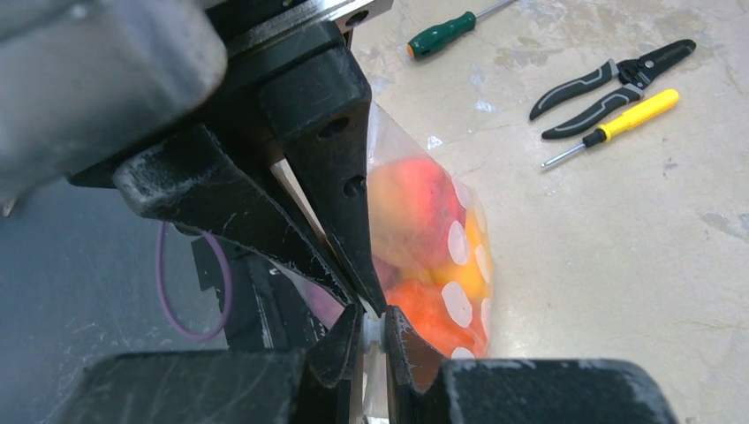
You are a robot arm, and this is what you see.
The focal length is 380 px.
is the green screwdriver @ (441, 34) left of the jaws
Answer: No
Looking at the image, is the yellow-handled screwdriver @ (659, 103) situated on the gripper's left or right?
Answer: Right
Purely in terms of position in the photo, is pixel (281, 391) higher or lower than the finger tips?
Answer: Lower
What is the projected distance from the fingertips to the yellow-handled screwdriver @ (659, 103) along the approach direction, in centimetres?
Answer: 26.2 centimetres
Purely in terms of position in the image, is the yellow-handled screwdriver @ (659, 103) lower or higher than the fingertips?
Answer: Higher
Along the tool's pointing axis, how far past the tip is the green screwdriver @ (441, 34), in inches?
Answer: 15.6 inches
